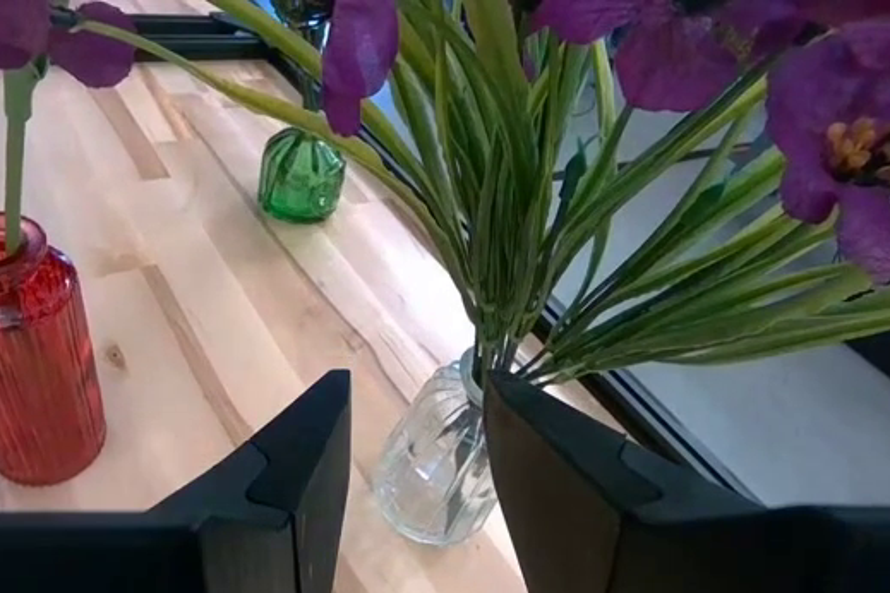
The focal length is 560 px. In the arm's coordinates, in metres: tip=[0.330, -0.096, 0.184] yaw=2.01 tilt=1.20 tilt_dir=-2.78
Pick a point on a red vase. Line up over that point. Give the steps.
Red vase: at (0, 307)
Going straight down, the gripper lands: below the picture
Offset right in the picture ≈ -0.134 m
Offset up in the picture ≈ 0.077 m
Picture right, in the arm's axes = (cos(yaw), sin(yaw)) = (cos(2.01), sin(2.01)) = (-0.425, 0.905)
Picture up, in the arm's axes = (-sin(yaw), cos(yaw)) = (-0.905, -0.425)
Move = offset right × picture right + offset up × picture up = -0.134 × (-0.425, 0.905) + 0.077 × (-0.905, -0.425) = (-0.013, -0.154) m
Goal = tip + move = (0.330, -0.096) + (-0.013, -0.154) = (0.317, -0.250) m
Distance to move = √((-0.013)² + (-0.154)²) = 0.155 m
Lined up already (within 0.02 m)? 0.155 ≥ 0.02, so no
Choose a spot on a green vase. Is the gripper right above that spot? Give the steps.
Green vase: at (302, 173)
Going straight down, the gripper lands: below the picture
Offset right in the picture ≈ -0.041 m
Offset up in the picture ≈ 0.312 m
Picture right, in the arm's axes = (cos(yaw), sin(yaw)) = (cos(2.01), sin(2.01)) = (-0.425, 0.905)
Picture up, in the arm's axes = (-sin(yaw), cos(yaw)) = (-0.905, -0.425)
Move = offset right × picture right + offset up × picture up = -0.041 × (-0.425, 0.905) + 0.312 × (-0.905, -0.425) = (-0.265, -0.170) m
Goal = tip + move = (0.330, -0.096) + (-0.265, -0.170) = (0.065, -0.266) m
Distance to move = √((-0.265)² + (-0.170)²) = 0.315 m
Lined up (within 0.02 m)? 0.315 ≥ 0.02, so no
